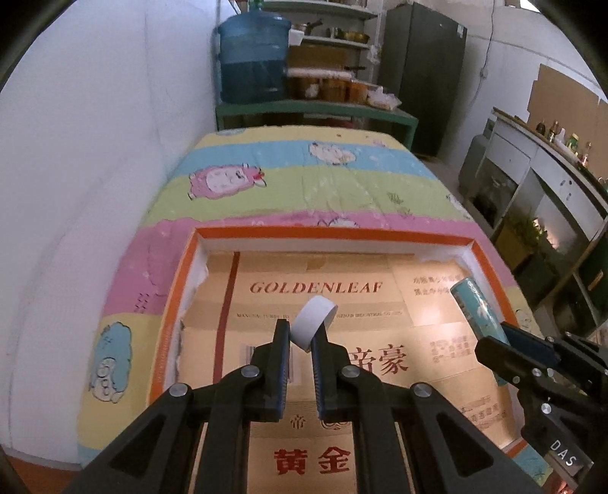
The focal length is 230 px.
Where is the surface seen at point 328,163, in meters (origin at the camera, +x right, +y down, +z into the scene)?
(0.047, -0.169, 0.365)

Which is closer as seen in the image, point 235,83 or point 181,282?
point 181,282

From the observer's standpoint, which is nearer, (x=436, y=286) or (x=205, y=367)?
(x=205, y=367)

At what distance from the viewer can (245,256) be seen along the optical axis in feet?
0.710

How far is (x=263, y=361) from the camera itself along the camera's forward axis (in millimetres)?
88

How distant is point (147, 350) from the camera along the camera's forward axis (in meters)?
0.149

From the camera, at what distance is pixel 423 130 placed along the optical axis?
1607mm

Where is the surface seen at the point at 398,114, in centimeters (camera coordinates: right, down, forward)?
(39.7, -61.2, 75.0)

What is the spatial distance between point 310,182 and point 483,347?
28.8cm

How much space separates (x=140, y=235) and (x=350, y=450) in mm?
303

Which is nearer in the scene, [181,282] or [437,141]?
[181,282]

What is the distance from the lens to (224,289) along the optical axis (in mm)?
190

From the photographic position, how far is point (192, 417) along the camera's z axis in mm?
61

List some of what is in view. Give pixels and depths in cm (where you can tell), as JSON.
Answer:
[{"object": "striped cartoon-print cloth", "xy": [296, 182], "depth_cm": 31.5}, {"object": "white wall", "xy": [95, 171]}, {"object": "white tape roll", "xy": [312, 323], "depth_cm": 10.7}, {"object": "orange-rimmed tray", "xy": [336, 234], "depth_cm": 21.0}]

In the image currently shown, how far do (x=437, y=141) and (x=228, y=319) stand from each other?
2.359 metres

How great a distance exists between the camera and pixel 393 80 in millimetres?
1320

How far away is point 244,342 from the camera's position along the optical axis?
0.156 metres

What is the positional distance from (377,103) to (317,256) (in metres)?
0.889
